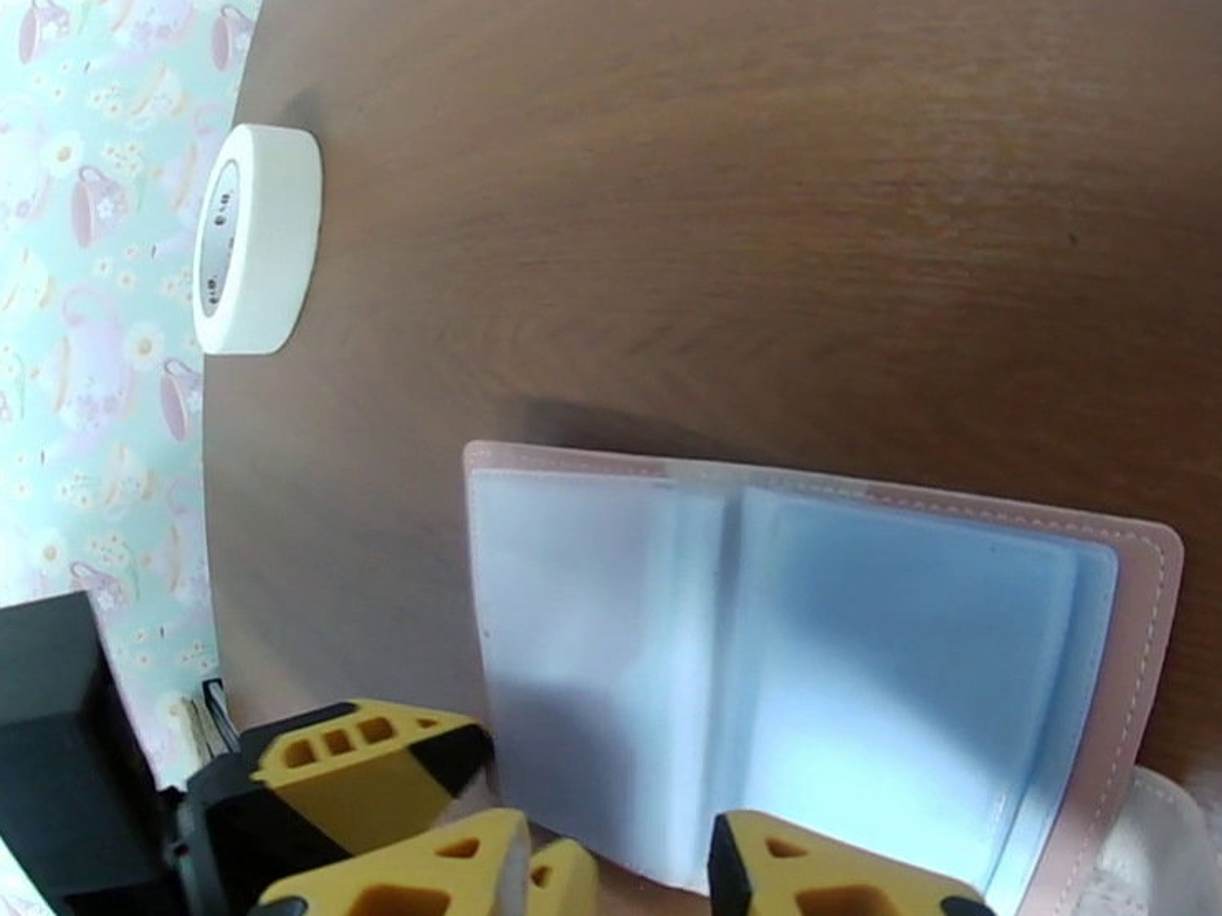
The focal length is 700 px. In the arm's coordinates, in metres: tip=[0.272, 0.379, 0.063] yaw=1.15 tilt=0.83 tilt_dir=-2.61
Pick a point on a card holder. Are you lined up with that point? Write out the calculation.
Card holder: at (713, 637)
Going straight down, the gripper lands at: (820, 719)
Error right in the picture ≈ -0.025 m
Error up in the picture ≈ 0.014 m
Picture right, in the arm's axes = (cos(yaw), sin(yaw)) = (cos(1.15), sin(1.15)) = (0.408, 0.913)
Picture up, in the arm's axes = (-sin(yaw), cos(yaw)) = (-0.913, 0.408)
Move = error right × picture right + error up × picture up = -0.025 × (0.408, 0.913) + 0.014 × (-0.913, 0.408) = (-0.023, -0.017) m
Goal = tip + move = (0.272, 0.379) + (-0.023, -0.017) = (0.249, 0.362) m
Distance to move = √((-0.023)² + (-0.017)²) = 0.029 m
Lined up (within 0.02 m)? 0.029 ≥ 0.02, so no
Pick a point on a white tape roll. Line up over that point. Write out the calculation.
White tape roll: at (258, 225)
Going straight down, the gripper lands at: (820, 719)
Error right in the picture ≈ -0.227 m
Error up in the picture ≈ 0.148 m
Picture right, in the arm's axes = (cos(yaw), sin(yaw)) = (cos(1.15), sin(1.15)) = (0.408, 0.913)
Picture up, in the arm's axes = (-sin(yaw), cos(yaw)) = (-0.913, 0.408)
Move = error right × picture right + error up × picture up = -0.227 × (0.408, 0.913) + 0.148 × (-0.913, 0.408) = (-0.228, -0.147) m
Goal = tip + move = (0.272, 0.379) + (-0.228, -0.147) = (0.044, 0.232) m
Distance to move = √((-0.228)² + (-0.147)²) = 0.271 m
Lined up before the move (within 0.02 m)? 0.271 ≥ 0.02, so no
